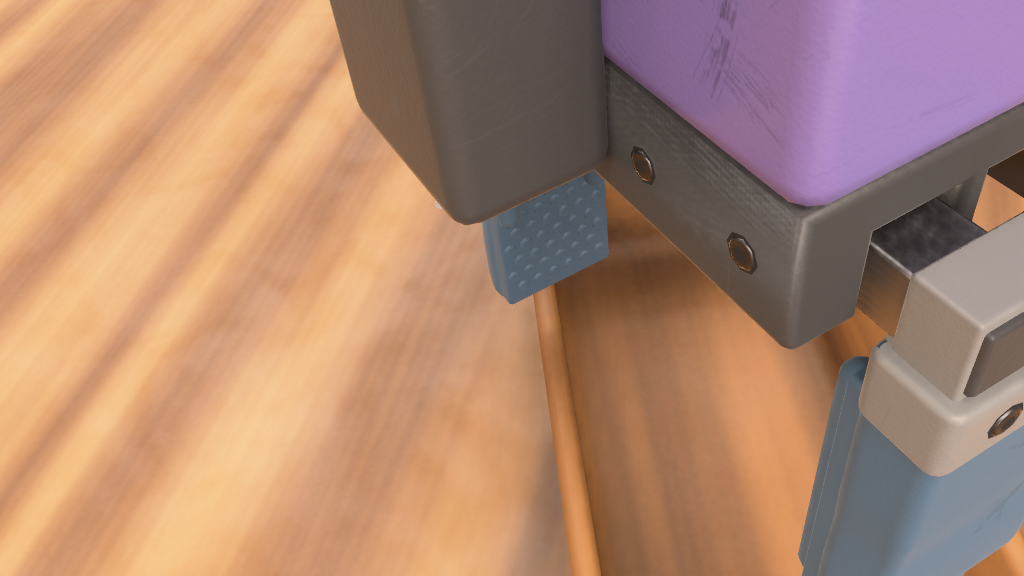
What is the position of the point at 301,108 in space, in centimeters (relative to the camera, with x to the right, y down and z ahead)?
(-9.0, -7.6, 41.3)

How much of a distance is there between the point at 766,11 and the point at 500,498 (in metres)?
0.211

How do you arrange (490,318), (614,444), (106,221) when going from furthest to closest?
1. (106,221)
2. (490,318)
3. (614,444)

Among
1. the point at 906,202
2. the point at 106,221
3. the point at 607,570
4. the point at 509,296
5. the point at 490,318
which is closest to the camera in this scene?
the point at 906,202

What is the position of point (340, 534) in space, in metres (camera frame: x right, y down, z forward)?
(-0.048, 0.069, 0.271)

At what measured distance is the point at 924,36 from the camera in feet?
0.261

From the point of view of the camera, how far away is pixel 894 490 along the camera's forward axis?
11.4 cm

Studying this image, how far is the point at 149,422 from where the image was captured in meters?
0.305

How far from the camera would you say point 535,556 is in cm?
26.0

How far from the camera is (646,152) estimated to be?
0.363 feet

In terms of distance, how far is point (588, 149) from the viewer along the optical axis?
0.376ft

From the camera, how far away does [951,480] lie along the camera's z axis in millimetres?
110

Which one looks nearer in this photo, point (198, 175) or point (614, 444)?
point (614, 444)

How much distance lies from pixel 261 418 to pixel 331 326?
40 millimetres

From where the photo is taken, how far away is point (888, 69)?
80 mm

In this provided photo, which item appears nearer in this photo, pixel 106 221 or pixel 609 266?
pixel 609 266

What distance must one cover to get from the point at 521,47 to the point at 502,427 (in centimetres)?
20.0

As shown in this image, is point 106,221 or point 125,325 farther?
point 106,221

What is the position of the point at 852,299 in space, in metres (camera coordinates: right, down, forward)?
(0.036, 0.001, 0.103)

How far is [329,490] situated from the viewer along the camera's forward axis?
281 millimetres

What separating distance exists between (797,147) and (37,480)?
0.915 ft

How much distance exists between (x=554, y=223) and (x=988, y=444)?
0.409ft
